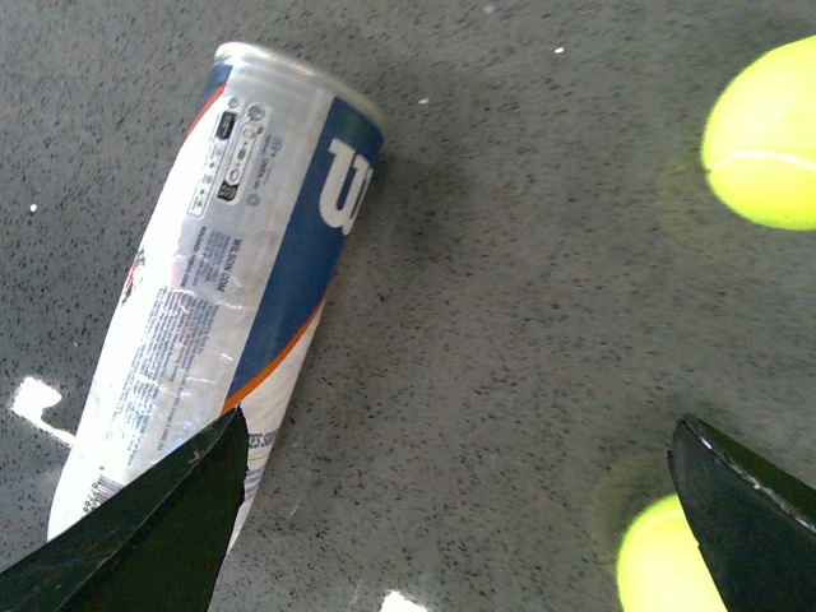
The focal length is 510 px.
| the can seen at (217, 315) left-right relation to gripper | left |
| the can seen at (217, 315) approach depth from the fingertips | 8.6cm |
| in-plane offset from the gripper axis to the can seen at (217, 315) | left by 7.9cm, down by 2.5cm |
